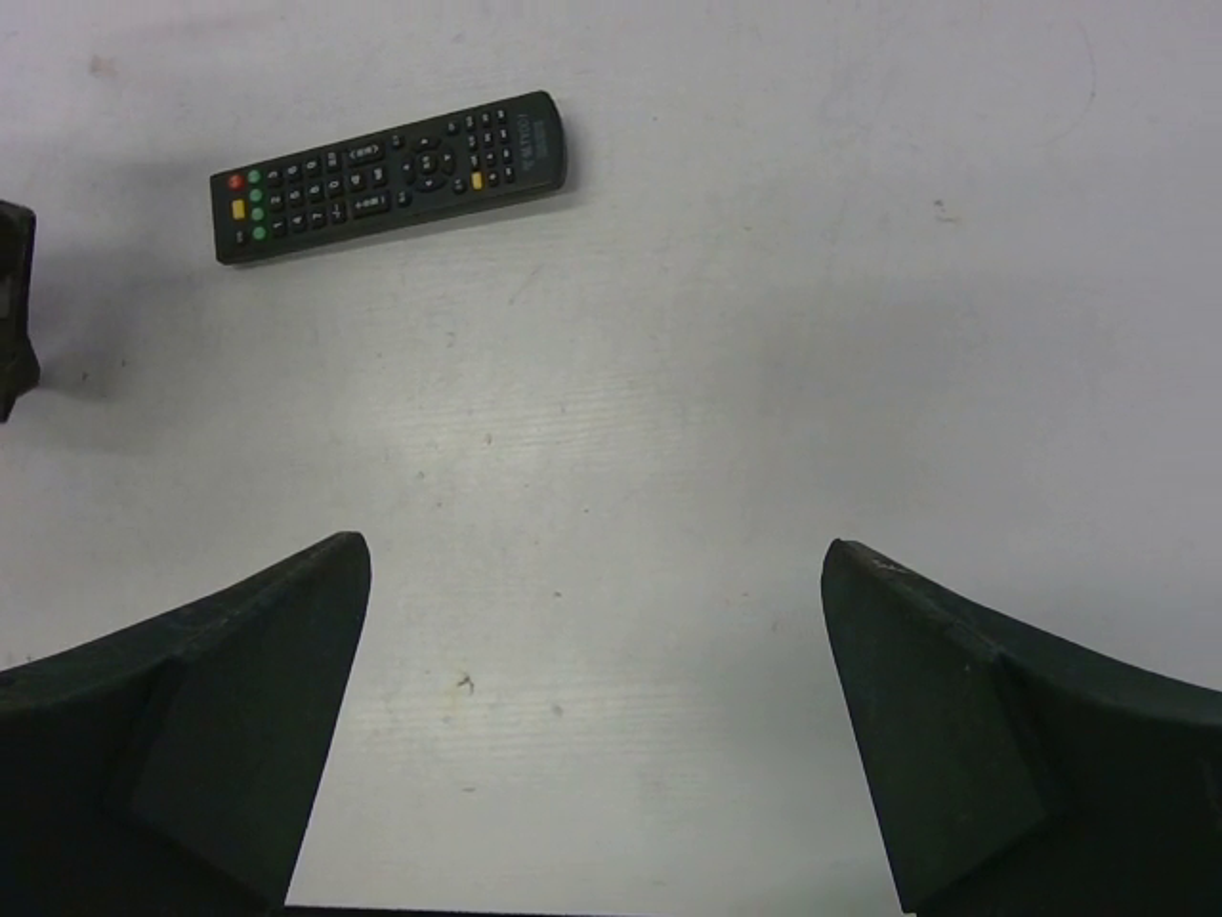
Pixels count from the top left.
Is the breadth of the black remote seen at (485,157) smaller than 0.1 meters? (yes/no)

Yes

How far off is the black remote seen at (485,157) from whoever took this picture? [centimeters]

34.7

